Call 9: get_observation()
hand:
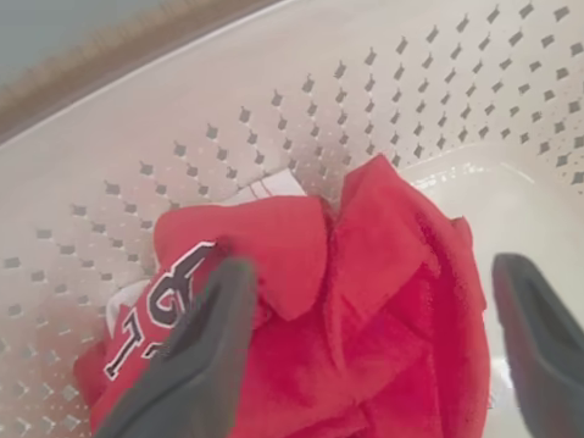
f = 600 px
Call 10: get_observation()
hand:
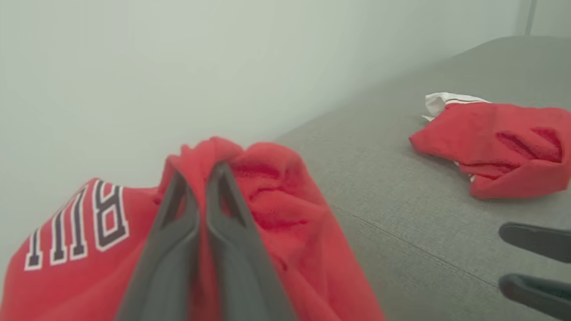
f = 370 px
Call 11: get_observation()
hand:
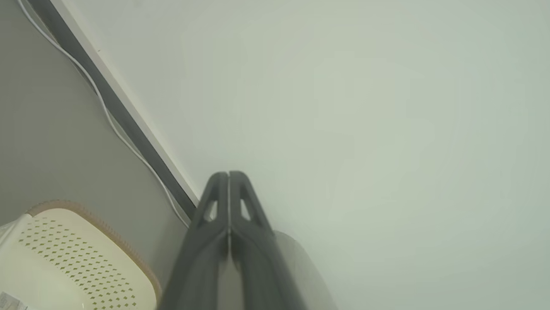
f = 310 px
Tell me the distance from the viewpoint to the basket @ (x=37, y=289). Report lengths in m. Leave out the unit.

0.441

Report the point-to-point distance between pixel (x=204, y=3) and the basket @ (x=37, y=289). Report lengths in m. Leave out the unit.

0.590

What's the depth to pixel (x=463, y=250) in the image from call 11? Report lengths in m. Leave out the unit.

0.943

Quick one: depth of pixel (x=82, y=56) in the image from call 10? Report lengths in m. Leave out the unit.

0.495

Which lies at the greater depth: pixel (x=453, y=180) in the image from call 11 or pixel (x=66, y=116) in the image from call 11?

pixel (x=453, y=180) in the image from call 11

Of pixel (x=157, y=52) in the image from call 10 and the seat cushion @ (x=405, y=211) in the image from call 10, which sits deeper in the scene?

pixel (x=157, y=52) in the image from call 10

